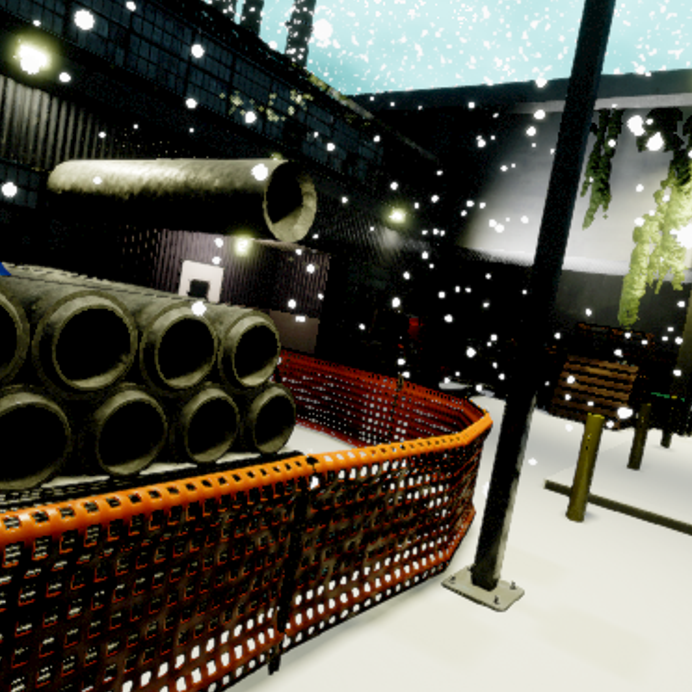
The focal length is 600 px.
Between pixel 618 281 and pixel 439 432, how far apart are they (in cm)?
1842

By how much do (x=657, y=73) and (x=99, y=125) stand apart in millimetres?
16458

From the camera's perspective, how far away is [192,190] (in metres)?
8.37

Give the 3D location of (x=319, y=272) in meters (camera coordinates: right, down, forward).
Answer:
(-0.81, -2.19, 17.73)

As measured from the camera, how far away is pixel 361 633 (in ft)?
12.8

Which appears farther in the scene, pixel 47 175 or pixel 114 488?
pixel 47 175

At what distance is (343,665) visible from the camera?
354 centimetres

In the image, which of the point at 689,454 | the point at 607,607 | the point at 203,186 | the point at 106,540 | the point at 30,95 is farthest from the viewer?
the point at 689,454

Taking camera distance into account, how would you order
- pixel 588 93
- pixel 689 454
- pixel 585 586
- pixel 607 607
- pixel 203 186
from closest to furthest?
pixel 588 93
pixel 607 607
pixel 585 586
pixel 203 186
pixel 689 454

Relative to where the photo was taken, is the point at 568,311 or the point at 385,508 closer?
the point at 385,508

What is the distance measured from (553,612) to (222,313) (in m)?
4.78

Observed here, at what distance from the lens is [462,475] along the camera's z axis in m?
5.20

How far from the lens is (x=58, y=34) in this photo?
10432mm

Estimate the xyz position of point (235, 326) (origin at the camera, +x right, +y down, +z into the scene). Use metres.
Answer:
(-1.33, -0.23, 7.09)

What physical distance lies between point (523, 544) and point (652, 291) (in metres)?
19.7

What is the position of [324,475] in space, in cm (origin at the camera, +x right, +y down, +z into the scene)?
(-12, 73, 334)

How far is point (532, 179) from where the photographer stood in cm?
2149

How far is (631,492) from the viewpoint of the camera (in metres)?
8.76

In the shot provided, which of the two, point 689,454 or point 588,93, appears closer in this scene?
point 588,93

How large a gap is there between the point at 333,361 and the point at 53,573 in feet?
24.5

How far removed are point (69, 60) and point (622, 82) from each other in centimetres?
1635

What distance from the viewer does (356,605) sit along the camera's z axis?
428 centimetres

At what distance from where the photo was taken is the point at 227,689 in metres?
3.14
